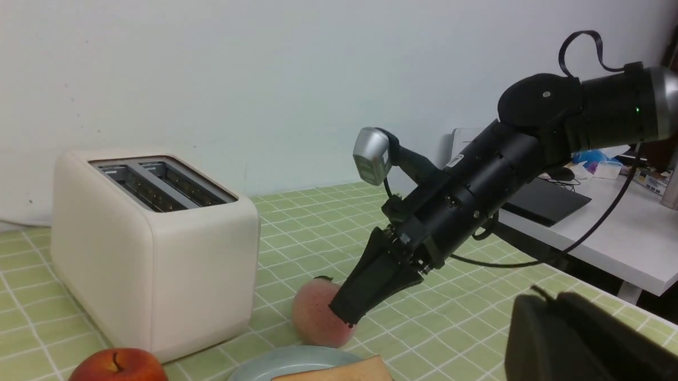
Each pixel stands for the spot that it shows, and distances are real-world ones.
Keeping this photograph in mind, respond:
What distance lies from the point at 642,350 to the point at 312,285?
0.484 metres

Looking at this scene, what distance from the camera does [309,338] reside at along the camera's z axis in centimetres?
53.6

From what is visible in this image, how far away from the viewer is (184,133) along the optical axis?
2.754 ft

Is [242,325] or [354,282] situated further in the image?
[242,325]

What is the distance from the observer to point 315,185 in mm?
1110

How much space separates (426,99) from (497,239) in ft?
1.399

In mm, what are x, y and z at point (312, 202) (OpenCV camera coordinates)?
(-54, 24, 1035)

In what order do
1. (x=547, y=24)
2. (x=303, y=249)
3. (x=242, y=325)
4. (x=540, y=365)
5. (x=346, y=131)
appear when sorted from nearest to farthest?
(x=540, y=365) < (x=242, y=325) < (x=303, y=249) < (x=346, y=131) < (x=547, y=24)

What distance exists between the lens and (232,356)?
54.1 centimetres

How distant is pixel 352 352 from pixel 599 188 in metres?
1.379

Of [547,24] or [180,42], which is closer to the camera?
[180,42]

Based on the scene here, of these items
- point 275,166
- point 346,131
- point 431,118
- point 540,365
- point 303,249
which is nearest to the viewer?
point 540,365

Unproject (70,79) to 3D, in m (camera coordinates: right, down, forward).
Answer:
(-0.356, -0.147, 0.694)

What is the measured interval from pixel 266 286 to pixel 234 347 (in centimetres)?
14.3

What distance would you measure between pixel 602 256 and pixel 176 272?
3.094 ft

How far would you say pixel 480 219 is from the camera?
420 millimetres

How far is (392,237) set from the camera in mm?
407

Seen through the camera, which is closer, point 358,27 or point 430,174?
point 430,174

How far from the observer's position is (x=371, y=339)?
2.040 feet

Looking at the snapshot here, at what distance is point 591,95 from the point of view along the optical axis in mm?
408

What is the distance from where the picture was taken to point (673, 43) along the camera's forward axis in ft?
8.271

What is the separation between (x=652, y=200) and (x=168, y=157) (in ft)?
5.252

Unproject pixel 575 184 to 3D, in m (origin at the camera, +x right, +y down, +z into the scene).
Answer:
(0.783, -0.019, 1.680)
